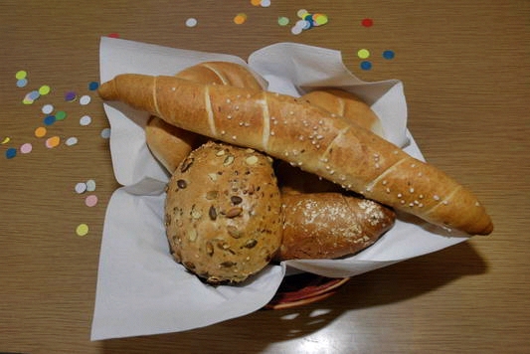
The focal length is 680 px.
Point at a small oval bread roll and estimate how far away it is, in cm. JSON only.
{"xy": [224, 213], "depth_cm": 47.7}
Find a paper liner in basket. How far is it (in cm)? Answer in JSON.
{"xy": [142, 196], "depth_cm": 53.9}
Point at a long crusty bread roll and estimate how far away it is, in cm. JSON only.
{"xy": [307, 145], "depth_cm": 48.7}
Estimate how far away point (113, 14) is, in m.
0.679
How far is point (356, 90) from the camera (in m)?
0.552
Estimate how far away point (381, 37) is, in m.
0.634
